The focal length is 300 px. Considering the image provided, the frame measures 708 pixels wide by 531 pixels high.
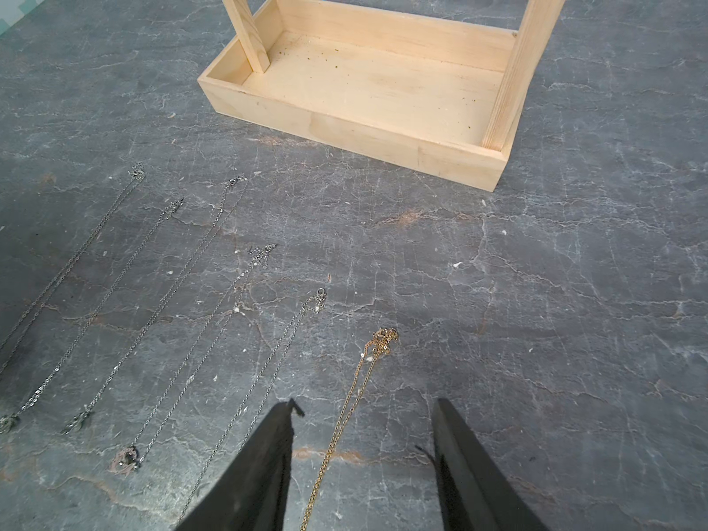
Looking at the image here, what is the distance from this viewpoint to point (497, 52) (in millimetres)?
298

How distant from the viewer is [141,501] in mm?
196

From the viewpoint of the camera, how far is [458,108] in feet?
0.967

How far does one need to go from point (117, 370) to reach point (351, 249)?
0.197 meters

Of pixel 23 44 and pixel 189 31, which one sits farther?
pixel 23 44

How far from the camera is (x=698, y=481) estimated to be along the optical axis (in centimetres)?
16.7

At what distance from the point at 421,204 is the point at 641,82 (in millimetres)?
262

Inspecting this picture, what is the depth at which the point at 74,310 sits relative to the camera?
0.842ft

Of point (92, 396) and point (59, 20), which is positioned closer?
point (92, 396)

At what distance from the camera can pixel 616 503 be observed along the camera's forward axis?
16.8 cm

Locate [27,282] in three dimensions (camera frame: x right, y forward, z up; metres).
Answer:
(-0.291, 0.273, -0.014)

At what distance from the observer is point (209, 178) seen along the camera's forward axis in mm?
299

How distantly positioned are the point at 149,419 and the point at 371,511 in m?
0.162

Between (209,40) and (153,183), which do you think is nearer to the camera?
(153,183)

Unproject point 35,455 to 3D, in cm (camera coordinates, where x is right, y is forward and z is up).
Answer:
(-22.0, 21.5, -12.2)

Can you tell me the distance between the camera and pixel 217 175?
0.981 ft

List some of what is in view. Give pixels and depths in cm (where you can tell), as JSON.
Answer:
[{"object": "jewelry display stand", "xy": [357, 128], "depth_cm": 26.2}, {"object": "gold necklace", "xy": [384, 339]}]

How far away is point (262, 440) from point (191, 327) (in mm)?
189
